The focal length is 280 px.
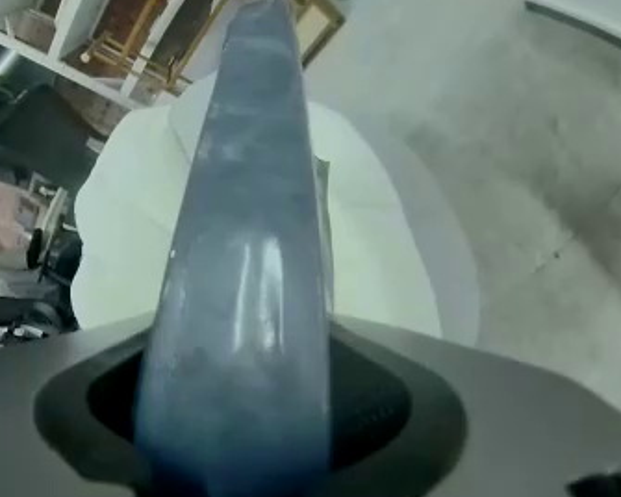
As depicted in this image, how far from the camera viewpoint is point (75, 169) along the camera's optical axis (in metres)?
0.74

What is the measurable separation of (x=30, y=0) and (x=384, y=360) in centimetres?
214.7

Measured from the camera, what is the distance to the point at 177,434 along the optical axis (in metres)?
0.06

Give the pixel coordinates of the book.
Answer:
[236,247]

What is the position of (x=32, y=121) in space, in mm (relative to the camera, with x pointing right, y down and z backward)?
(-934, -381, -593)

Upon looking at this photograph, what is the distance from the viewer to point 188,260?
72 millimetres

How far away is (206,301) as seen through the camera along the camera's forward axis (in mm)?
71

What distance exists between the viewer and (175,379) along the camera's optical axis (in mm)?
68

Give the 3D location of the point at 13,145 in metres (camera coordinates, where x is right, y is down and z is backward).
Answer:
(-0.924, -0.270, -0.539)

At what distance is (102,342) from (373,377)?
0.253 ft

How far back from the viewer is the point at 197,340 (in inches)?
2.76

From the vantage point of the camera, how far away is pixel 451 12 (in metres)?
0.61

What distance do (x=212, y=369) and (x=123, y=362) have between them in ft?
0.08

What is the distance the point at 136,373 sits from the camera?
7.0 centimetres
